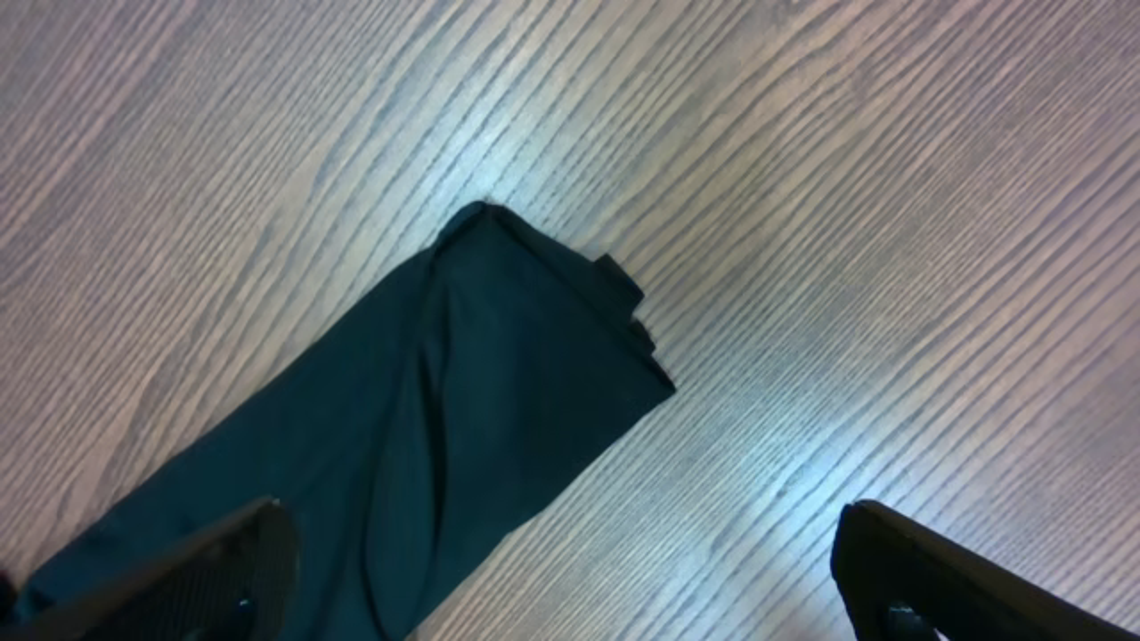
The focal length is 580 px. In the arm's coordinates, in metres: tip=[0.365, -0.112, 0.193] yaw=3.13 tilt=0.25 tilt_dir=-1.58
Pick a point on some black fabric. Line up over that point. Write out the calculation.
Black fabric: pixel (476, 380)
Going straight down, the gripper lands at: (567, 319)
Offset right in the image: about -0.045 m
Offset up in the image: about -0.032 m
Image right, in the arm's axes = (cos(yaw), sin(yaw)) = (cos(3.13), sin(3.13)) = (-1.000, 0.012)
Image up, in the arm's axes = (-sin(yaw), cos(yaw)) = (-0.012, -1.000)
Move = offset right * image right + offset up * image up = -0.045 * (-1.000, 0.012) + (-0.032) * (-0.012, -1.000) = (0.045, 0.031) m
New position = tip + move = (0.365, -0.112) + (0.045, 0.031) = (0.410, -0.081) m
Distance to move = sqrt(0.045^2 + 0.031^2) = 0.055 m
Already lined up (within 0.02 m)? 0.055 >= 0.02, so no
